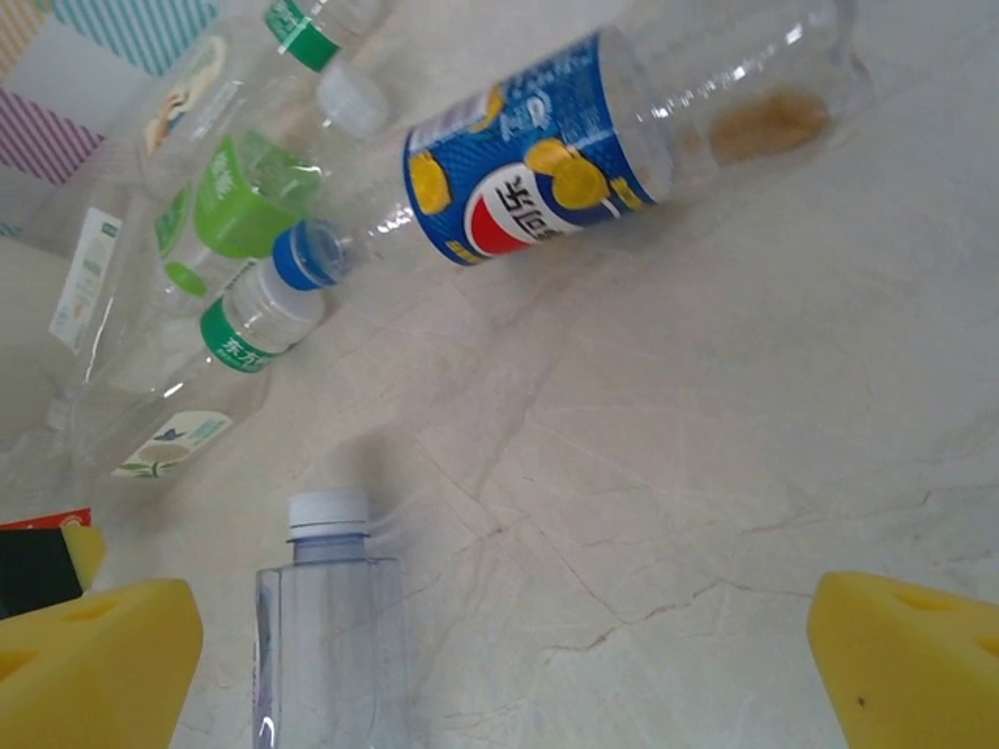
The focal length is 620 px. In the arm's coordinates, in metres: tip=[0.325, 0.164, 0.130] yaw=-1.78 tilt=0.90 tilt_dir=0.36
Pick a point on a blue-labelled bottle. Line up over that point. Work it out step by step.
Blue-labelled bottle: at (547, 156)
Going straight down, the gripper lands at: (719, 571)
Error right in the image ≈ -0.024 m
Error up in the image ≈ 0.123 m
Image right, in the arm's axes = (cos(yaw), sin(yaw)) = (cos(-1.78), sin(-1.78)) = (-0.208, -0.978)
Image up, in the arm's axes = (-sin(yaw), cos(yaw)) = (0.978, -0.208)
Move = error right · image right + error up · image up = -0.024 · (-0.208, -0.978) + 0.123 · (0.978, -0.208) = (0.125, -0.002) m
Target = tip + move = (0.325, 0.164) + (0.125, -0.002) = (0.450, 0.162) m
Length of the move = √(0.125² + (-0.002)²) = 0.125 m
Lined up before moving (within 0.02 m)? 0.125 ≥ 0.02, so no
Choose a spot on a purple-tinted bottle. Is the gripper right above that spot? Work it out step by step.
Purple-tinted bottle: at (320, 624)
Going straight down, the gripper lands at: (719, 571)
Error right in the image ≈ -0.131 m
Error up in the image ≈ -0.020 m
Image right, in the arm's axes = (cos(yaw), sin(yaw)) = (cos(-1.78), sin(-1.78)) = (-0.208, -0.978)
Image up, in the arm's axes = (-sin(yaw), cos(yaw)) = (0.978, -0.208)
Move = error right · image right + error up · image up = -0.131 · (-0.208, -0.978) + (-0.020) · (0.978, -0.208) = (0.008, 0.132) m
Target = tip + move = (0.325, 0.164) + (0.008, 0.132) = (0.333, 0.296) m
Length of the move = √(0.008² + 0.132²) = 0.132 m
Lined up (within 0.02 m)? 0.132 ≥ 0.02, so no
